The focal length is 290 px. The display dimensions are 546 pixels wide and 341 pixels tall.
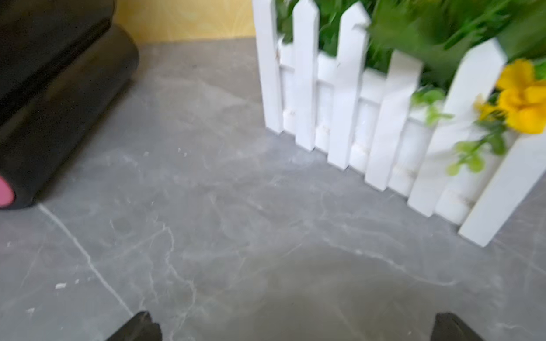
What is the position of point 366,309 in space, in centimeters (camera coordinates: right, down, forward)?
(5.6, 7.7, 17.5)

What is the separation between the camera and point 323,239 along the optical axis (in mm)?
207

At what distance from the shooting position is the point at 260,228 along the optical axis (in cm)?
21.6

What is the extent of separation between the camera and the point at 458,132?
16.1cm

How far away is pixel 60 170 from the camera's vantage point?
26.8 cm

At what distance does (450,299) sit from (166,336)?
0.167 metres

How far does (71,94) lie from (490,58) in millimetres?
308

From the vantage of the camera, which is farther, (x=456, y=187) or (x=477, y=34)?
(x=456, y=187)

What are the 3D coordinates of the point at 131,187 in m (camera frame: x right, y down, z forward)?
(-0.115, 0.012, 0.250)

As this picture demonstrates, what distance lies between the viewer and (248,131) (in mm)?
290

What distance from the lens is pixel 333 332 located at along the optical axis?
16.8cm

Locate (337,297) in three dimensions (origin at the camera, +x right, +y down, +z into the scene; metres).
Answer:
(0.040, 0.072, 0.181)

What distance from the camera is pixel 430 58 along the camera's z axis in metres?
0.143

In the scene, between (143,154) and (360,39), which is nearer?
(360,39)

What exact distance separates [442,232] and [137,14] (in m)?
0.469

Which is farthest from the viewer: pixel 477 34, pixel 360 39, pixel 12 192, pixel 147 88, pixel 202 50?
pixel 202 50

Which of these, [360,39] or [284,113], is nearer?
[360,39]

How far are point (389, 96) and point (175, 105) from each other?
231 millimetres

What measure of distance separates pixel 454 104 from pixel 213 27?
40.2 centimetres

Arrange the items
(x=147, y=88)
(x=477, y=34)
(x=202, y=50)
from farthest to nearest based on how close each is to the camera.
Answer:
(x=202, y=50) > (x=147, y=88) > (x=477, y=34)

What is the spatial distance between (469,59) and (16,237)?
1.001ft

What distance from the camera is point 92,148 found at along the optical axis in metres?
0.285

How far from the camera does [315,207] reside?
0.225 metres
